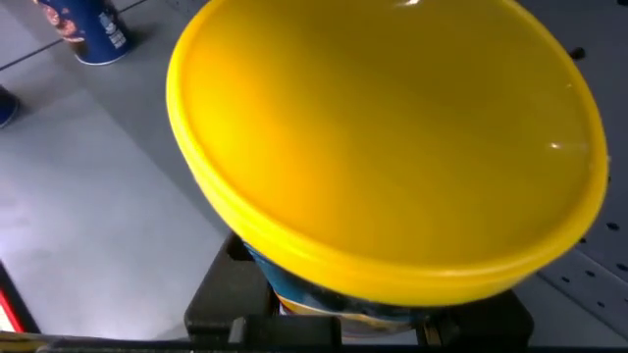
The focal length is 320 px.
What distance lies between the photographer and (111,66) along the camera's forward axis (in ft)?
1.208

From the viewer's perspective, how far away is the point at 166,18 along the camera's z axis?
0.415 meters

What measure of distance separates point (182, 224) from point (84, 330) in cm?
9.6

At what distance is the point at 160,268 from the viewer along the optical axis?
25.1 centimetres

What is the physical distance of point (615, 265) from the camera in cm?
19.8

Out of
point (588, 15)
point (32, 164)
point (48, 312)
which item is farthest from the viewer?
point (32, 164)

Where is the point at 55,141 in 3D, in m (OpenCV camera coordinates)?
(-0.248, -0.035, 0.313)

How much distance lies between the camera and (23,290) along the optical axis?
0.242m

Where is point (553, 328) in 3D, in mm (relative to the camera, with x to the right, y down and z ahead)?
(176, 109, 230)

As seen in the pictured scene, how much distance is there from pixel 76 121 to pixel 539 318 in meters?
0.445

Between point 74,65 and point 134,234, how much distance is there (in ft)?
0.788

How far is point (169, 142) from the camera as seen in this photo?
1.028ft

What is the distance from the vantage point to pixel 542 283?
24.6 cm

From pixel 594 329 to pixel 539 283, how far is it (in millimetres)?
42

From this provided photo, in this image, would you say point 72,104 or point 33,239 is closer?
point 33,239

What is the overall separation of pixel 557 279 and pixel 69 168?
16.56 inches

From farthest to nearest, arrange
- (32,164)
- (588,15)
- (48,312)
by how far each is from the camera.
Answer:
1. (32,164)
2. (48,312)
3. (588,15)

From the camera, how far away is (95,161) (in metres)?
0.302

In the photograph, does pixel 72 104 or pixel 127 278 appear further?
pixel 72 104

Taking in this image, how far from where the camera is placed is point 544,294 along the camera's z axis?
0.242 metres

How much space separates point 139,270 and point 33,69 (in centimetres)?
28.8

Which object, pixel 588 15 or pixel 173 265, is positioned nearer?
pixel 588 15

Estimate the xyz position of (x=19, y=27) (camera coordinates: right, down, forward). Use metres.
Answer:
(-0.362, -0.187, 0.403)
